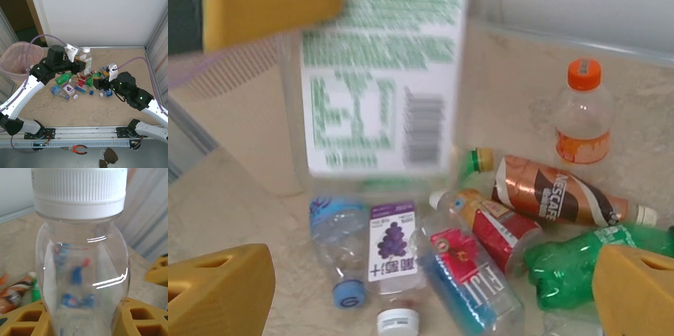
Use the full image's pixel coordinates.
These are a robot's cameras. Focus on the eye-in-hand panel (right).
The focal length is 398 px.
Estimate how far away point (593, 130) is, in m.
0.402
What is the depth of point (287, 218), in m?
0.541
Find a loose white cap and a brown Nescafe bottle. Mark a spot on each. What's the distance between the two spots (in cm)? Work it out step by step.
Loose white cap: pixel (399, 322), depth ≈ 36.8 cm
Brown Nescafe bottle: pixel (558, 190), depth ≈ 41.0 cm
Difference in the image plane ≈ 19.9 cm
Depth difference = 41.0 − 36.8 = 4.2 cm
Total distance = √(difference in the image plane² + depth difference²) = √(19.9² + 4.2²) = 20.3 cm
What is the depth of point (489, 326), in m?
0.335
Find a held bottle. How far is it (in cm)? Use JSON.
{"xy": [384, 33], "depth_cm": 13.0}
